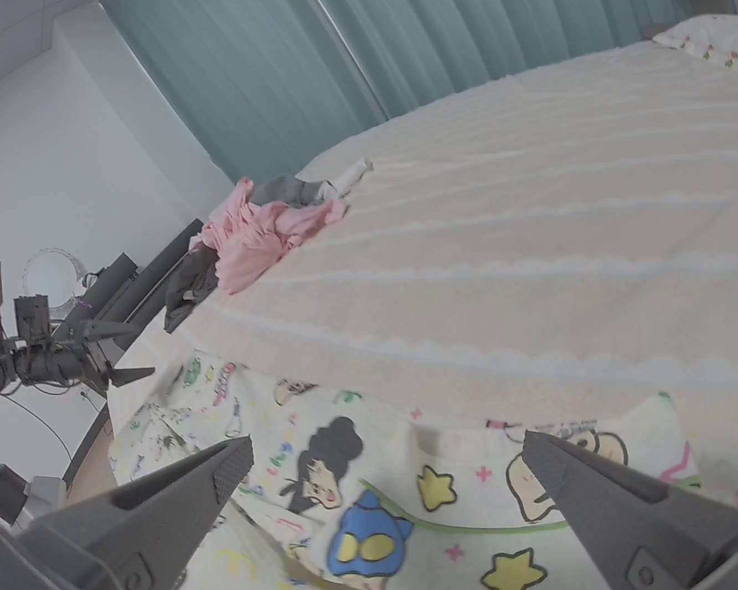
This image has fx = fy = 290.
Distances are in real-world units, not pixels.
Operator: What distance is there between pixel (133,352) and pixel (406,265)? No need to be exact. Spell it out.
Robot: Ninety centimetres
Operator: Give me the depth of pixel (437,61). No need to be exact. Spell it out.
Robot: One hundred ten centimetres
Operator: Estimate the camera's range to pixel (133,352). No need to be exact. Spell it out.
Robot: Seventy-two centimetres
